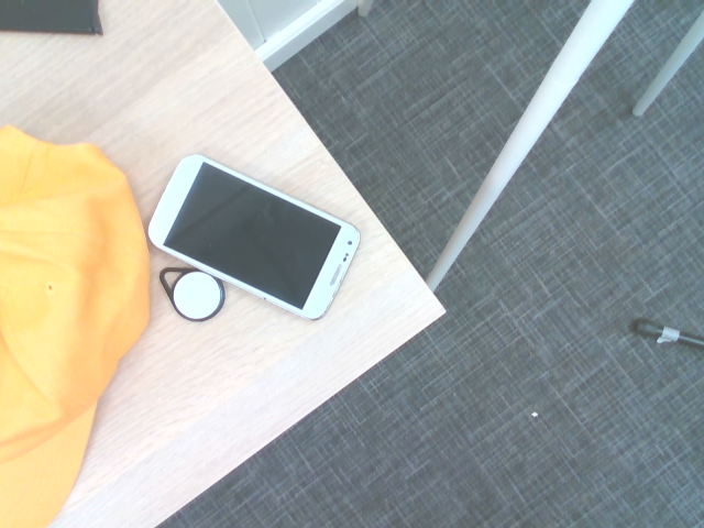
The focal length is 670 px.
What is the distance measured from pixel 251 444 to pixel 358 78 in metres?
0.767

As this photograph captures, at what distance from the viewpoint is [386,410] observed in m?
1.047

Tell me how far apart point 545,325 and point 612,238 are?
0.563 feet

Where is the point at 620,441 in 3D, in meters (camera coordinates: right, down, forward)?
(0.413, 0.284, 1.040)

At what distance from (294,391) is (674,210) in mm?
857

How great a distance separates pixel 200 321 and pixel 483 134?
749 mm

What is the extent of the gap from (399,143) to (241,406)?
28.22 inches

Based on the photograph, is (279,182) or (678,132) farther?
(678,132)

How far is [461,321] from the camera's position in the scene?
1048 millimetres

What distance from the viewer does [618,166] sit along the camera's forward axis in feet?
3.446

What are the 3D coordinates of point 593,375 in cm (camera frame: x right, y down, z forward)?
(37.3, 18.3, 104.4)

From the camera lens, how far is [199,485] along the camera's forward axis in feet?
1.319

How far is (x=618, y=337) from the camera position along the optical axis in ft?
3.429

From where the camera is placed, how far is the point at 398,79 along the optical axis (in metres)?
1.052

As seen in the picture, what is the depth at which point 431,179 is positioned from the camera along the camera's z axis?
1050 millimetres

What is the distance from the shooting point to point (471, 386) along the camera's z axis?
1046 mm

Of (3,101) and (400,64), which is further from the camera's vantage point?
(400,64)

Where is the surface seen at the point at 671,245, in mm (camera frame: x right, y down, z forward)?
(496, -19, 1049)

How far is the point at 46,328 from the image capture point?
344mm

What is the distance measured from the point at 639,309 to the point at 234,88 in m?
0.844
